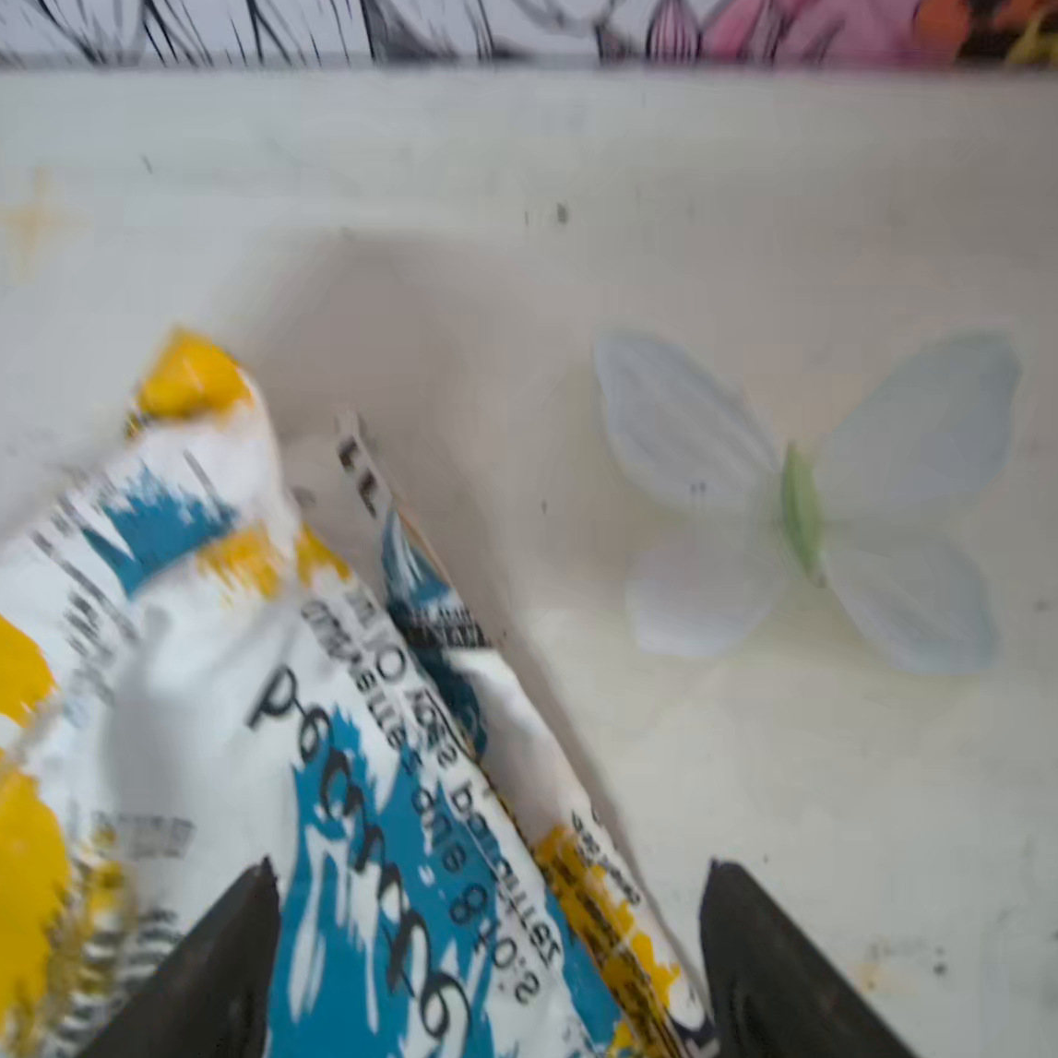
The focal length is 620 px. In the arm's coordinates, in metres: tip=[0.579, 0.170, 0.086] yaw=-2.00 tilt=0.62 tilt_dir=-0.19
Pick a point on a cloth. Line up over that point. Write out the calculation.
Cloth: at (101, 728)
Going straight down, the gripper lands at: (527, 790)
Gap right in the image ≈ -0.094 m
Gap up in the image ≈ 0.018 m
Image right, in the arm's axes = (cos(yaw), sin(yaw)) = (cos(-2.00), sin(-2.00)) = (-0.416, -0.909)
Image up, in the arm's axes = (-sin(yaw), cos(yaw)) = (0.909, -0.416)
Move = gap right × image right + gap up × image up = -0.094 × (-0.416, -0.909) + 0.018 × (0.909, -0.416) = (0.055, 0.078) m
Goal = tip + move = (0.579, 0.170) + (0.055, 0.078) = (0.634, 0.248) m
Length of the move = √(0.055² + 0.078²) = 0.095 m
Lined up before the move (within 0.02 m)? 0.095 ≥ 0.02, so no
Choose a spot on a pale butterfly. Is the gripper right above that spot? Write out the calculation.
Pale butterfly: at (810, 506)
Going straight down, the gripper lands at: (527, 790)
Gap right in the image ≈ 0.073 m
Gap up in the image ≈ 0.068 m
Image right, in the arm's axes = (cos(yaw), sin(yaw)) = (cos(-2.00), sin(-2.00)) = (-0.416, -0.909)
Image up, in the arm's axes = (-sin(yaw), cos(yaw)) = (0.909, -0.416)
Move = gap right × image right + gap up × image up = 0.073 × (-0.416, -0.909) + 0.068 × (0.909, -0.416) = (0.031, -0.095) m
Goal = tip + move = (0.579, 0.170) + (0.031, -0.095) = (0.610, 0.075) m
Length of the move = √(0.031² + (-0.095)²) = 0.100 m
Lined up (within 0.02 m)? 0.100 ≥ 0.02, so no
